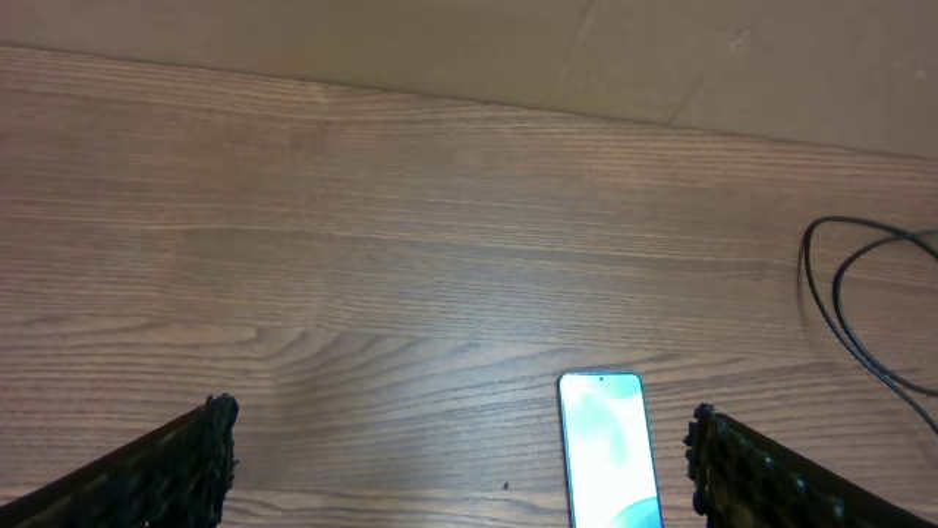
| the phone ahead of fingertips along the approach axis | 22 centimeters |
| the phone horizontal side vs hand | right |
